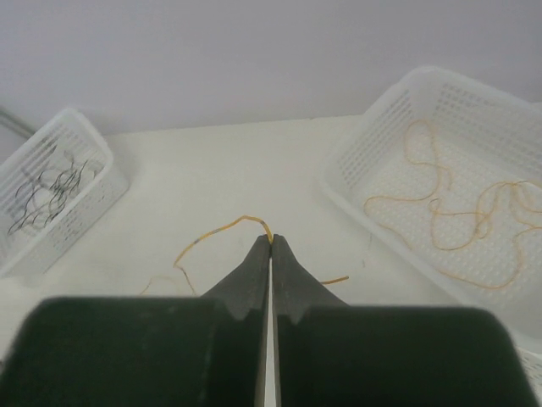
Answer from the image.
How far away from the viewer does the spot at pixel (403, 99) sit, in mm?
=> ~515 millimetres.
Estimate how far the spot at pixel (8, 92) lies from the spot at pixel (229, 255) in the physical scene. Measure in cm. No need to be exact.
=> ~62 centimetres.
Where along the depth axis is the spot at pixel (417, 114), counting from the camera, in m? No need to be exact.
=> ~0.55 metres.
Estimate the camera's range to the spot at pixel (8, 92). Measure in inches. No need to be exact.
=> ~29 inches.
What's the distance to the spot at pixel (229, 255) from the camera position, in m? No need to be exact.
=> ~0.59 metres.
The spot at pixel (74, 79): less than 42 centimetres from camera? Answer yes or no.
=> No.
